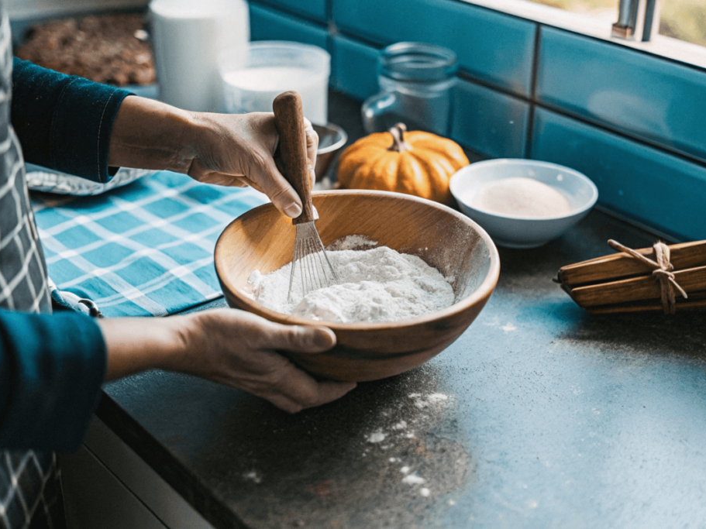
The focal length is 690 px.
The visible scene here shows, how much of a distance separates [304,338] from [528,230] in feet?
1.46

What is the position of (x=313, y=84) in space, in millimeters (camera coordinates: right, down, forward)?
(-70, -318, 1223)

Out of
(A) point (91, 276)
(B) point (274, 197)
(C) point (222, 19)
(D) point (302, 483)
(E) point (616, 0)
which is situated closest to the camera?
(D) point (302, 483)

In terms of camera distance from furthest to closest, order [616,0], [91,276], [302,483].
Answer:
[616,0]
[91,276]
[302,483]

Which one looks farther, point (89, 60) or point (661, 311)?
point (89, 60)

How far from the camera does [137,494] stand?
72cm

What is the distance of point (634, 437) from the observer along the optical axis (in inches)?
25.0

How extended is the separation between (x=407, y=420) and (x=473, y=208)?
361mm

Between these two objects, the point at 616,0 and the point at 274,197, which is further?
the point at 616,0

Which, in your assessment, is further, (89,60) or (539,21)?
(89,60)

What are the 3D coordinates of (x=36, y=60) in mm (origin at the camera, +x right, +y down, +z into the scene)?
(-694, -448, 1509)

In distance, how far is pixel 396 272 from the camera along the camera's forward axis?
0.75 metres

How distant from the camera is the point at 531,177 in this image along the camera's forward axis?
1.04 m

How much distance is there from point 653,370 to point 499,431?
0.65ft

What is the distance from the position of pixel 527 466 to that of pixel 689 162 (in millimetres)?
543

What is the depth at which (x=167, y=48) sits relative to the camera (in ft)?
4.24

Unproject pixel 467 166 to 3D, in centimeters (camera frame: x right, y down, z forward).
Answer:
(17, -15, 103)

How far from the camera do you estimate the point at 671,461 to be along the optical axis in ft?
2.00

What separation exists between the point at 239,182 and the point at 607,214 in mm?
575

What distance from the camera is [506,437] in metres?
0.64

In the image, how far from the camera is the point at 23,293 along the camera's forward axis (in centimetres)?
58

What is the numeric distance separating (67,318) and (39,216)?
0.57 metres

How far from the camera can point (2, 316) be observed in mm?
479
